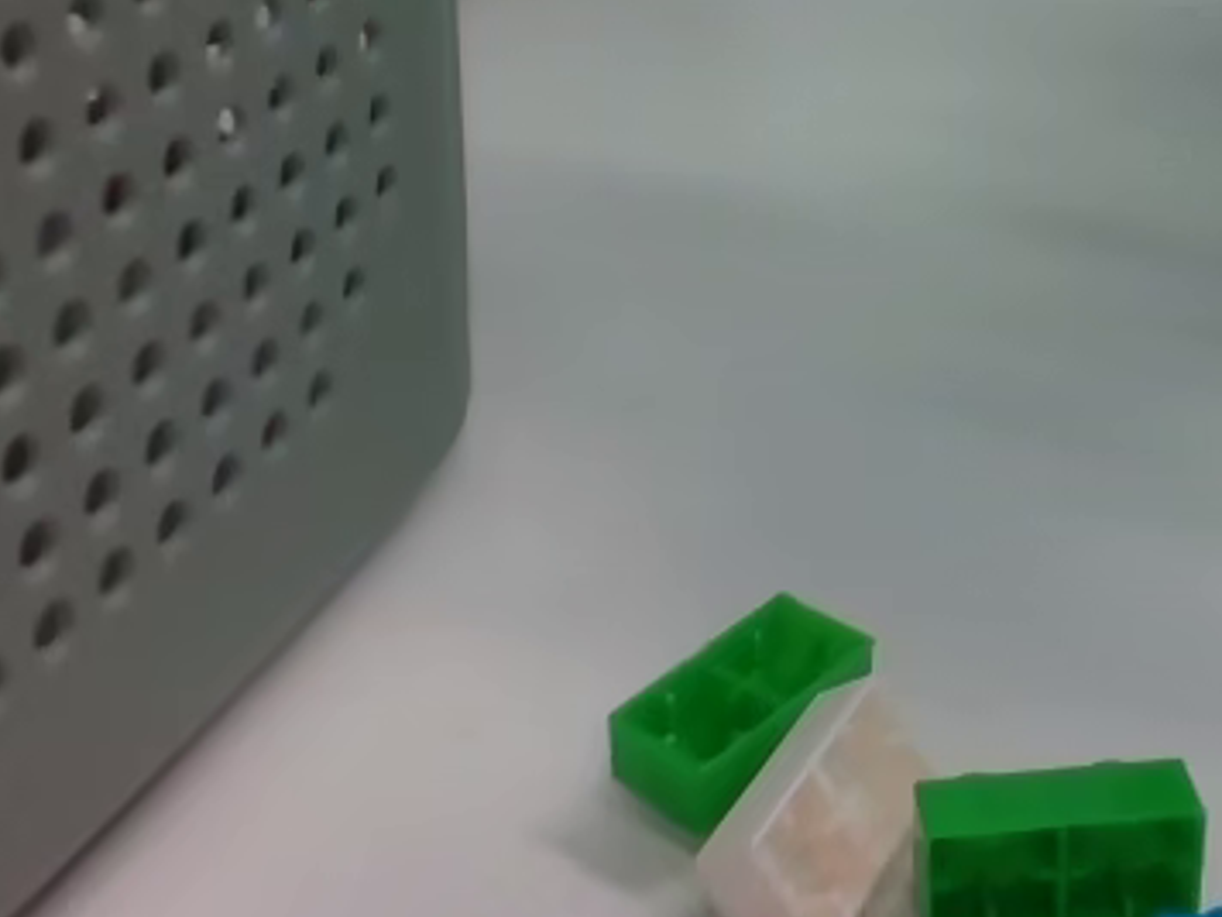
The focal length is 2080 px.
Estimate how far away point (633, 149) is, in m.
0.431
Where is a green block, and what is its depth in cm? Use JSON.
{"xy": [705, 726], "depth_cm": 25.3}
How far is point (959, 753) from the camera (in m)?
0.263
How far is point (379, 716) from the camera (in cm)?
26.8
